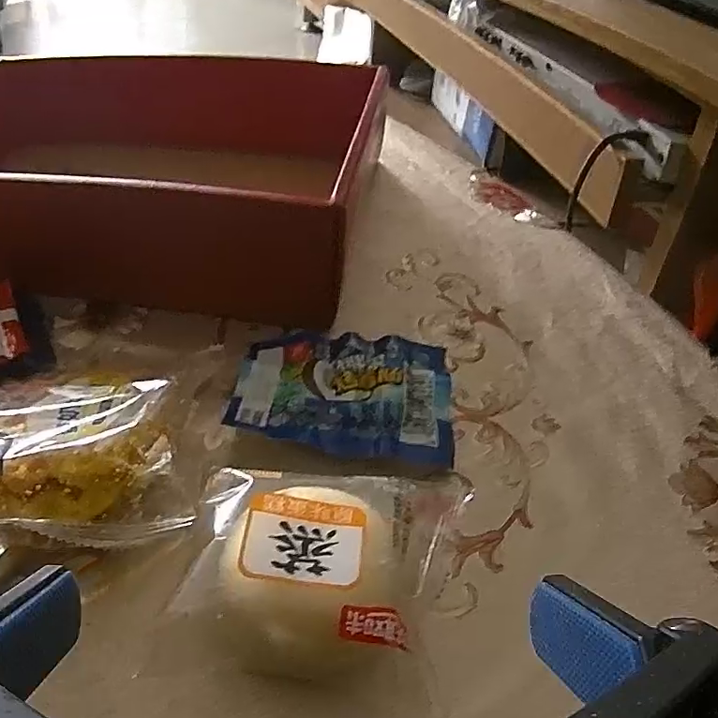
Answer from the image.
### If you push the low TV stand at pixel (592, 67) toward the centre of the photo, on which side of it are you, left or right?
right

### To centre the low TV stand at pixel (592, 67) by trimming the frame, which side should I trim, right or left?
left

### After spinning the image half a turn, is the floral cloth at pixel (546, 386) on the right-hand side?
no

